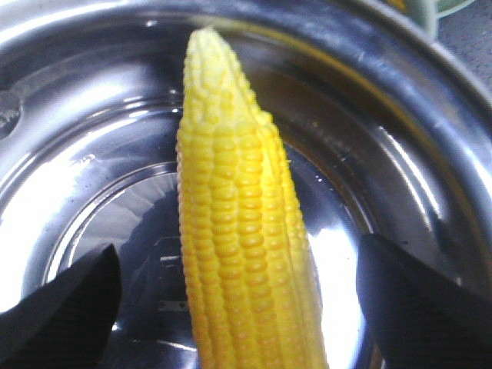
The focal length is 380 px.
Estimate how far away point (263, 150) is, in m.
0.115
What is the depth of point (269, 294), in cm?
10.8
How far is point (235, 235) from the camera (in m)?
0.110
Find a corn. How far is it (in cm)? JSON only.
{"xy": [255, 307], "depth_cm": 10.8}
